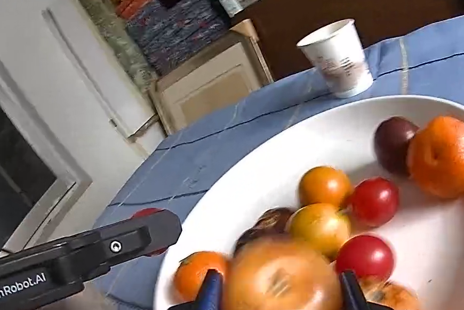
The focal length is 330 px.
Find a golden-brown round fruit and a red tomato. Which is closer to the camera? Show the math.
Golden-brown round fruit: pixel (280, 304), depth: about 9.9 cm
Red tomato: pixel (375, 198), depth: about 19.1 cm
Compare the depths: 9.9 < 19.1
Answer: golden-brown round fruit
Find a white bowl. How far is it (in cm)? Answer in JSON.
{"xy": [458, 251], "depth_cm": 15.9}
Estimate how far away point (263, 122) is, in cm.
47.8
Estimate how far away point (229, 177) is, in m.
0.306
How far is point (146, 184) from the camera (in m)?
0.551
